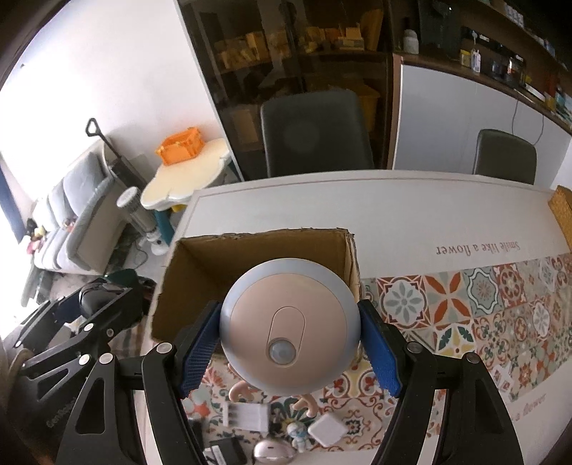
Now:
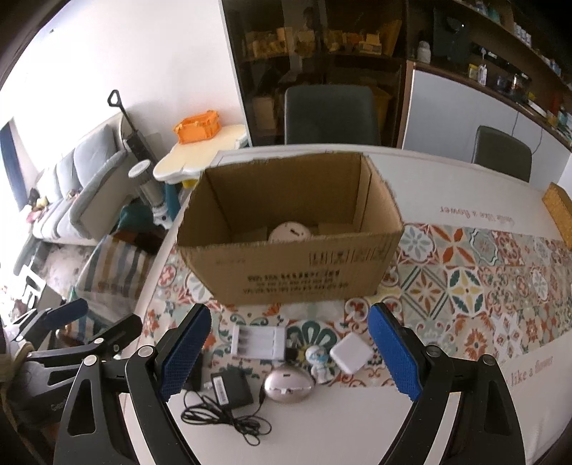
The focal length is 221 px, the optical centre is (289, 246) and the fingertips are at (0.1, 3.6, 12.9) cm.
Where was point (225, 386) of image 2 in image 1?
[222, 453]
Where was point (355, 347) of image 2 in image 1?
[331, 426]
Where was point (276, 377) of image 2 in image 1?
[263, 448]
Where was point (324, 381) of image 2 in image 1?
[304, 450]
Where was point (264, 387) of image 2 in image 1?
[254, 453]
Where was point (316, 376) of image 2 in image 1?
[296, 448]
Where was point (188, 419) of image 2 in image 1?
out of view
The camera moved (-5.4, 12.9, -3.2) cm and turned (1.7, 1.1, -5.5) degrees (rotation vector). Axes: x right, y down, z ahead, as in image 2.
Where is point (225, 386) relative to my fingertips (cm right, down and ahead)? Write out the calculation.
Same point in image 1: (222, 453)
Lens distortion: too large to triangulate
Estimated depth: about 22.8 cm
Right of the camera: about -8.0 cm
Down from the camera: about 17.6 cm
From the fingertips = (right, down, depth) - fingertips = (-8.0, 17.6, 22.8) - (0.1, 3.6, 12.9) = (-8.1, 14.0, 9.9) cm
Is that point where the fingertips would close? no
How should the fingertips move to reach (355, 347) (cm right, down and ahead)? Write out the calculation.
Same point in image 1: (331, 426)
Lens distortion: too large to triangulate
Estimated depth: about 24.6 cm
Right of the camera: about 8.2 cm
Down from the camera: about 12.6 cm
From the fingertips = (right, down, depth) - fingertips = (8.2, 12.6, 24.6) - (0.1, 3.6, 12.9) = (8.1, 9.0, 11.7) cm
Is that point where the fingertips would close? no
